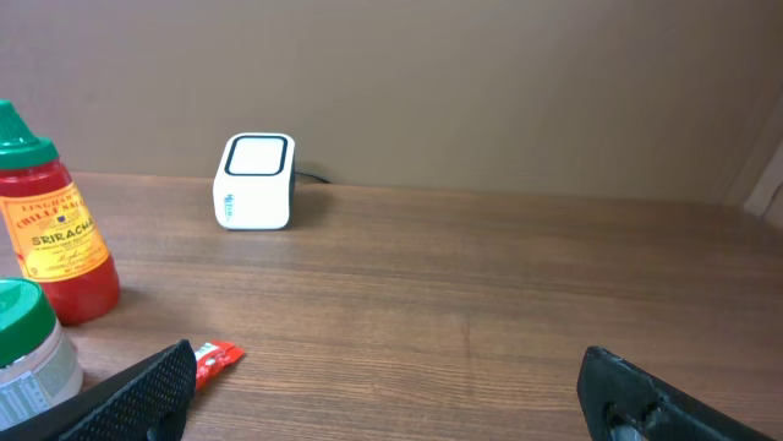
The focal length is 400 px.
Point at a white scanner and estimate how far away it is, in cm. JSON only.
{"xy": [253, 178], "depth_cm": 47.6}
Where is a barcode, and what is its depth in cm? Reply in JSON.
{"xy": [22, 399], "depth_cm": 23.7}
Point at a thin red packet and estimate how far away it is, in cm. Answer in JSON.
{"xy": [218, 354], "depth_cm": 30.5}
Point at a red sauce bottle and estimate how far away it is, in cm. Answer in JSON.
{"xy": [64, 256], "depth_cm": 31.0}
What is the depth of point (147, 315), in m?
0.352
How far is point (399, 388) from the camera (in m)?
0.297
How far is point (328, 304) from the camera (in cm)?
37.8
